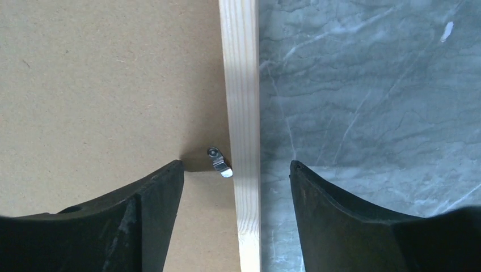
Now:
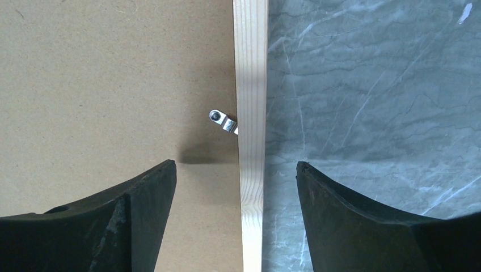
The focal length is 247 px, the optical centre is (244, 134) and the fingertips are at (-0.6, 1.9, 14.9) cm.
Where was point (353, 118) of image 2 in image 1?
[343, 135]
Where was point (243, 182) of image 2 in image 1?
[238, 192]
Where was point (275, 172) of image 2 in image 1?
[269, 189]
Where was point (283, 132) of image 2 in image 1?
[274, 152]
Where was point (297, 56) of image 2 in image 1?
[282, 78]
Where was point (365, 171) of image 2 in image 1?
[358, 187]
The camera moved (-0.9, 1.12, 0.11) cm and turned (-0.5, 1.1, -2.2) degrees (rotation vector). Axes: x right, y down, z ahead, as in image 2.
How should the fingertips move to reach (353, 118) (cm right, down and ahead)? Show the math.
Match in image 1: (343, 135)
Lens distortion: small
Without the rotation = (343, 135) rotated by (0.5, -1.1, 2.2) degrees = (337, 137)
Parallax in y = 137 − 118 = 19 px
Pixels from centre = 137 − 134 = 3 px
Depth = (focal length × move down − pixels from centre × move ahead) ÷ parallax = (247 × 1.12 − 3 × 0.11) ÷ 19 = (276.64 − 0.33) ÷ 19 = 276.31 ÷ 19 = 14.5 cm
Right of the camera = (x − centre x) × depth ÷ focal length = (353 − 244) × 14.5 ÷ 247 = 6.4 cm
Down from the camera = (y − centre y) × depth ÷ focal length = (118 − 134) × 14.5 ÷ 247 = -0.9 cm
Offset = (right, down, depth) − fingertips = (6.4, -0.9, 14.5) − (-0.6, 1.9, 14.9) = (7.0, -2.8, -0.4) cm
Is that point where the fingertips would close? no
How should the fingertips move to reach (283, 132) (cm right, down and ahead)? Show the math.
Match in image 1: (274, 152)
Lens distortion: small
Without the rotation = (274, 152) rotated by (0.5, -1.1, 2.2) degrees = (269, 151)
Parallax in y = 151 − 132 = 19 px
Pixels from centre = 151 − 134 = 17 px
Depth = (focal length × move down − pixels from centre × move ahead) ÷ parallax = (247 × 1.12 − 17 × 0.11) ÷ 19 = (276.64 − 1.87) ÷ 19 = 274.77 ÷ 19 = 14.5 cm
Right of the camera = (x − centre x) × depth ÷ focal length = (283 − 244) × 14.5 ÷ 247 = 2.3 cm
Down from the camera = (y − centre y) × depth ÷ focal length = (132 − 134) × 14.5 ÷ 247 = -0.1 cm
Offset = (right, down, depth) − fingertips = (2.3, -0.1, 14.5) − (-0.6, 1.9, 14.9) = (2.9, -2.0, -0.4) cm
Is that point where the fingertips would close? maybe
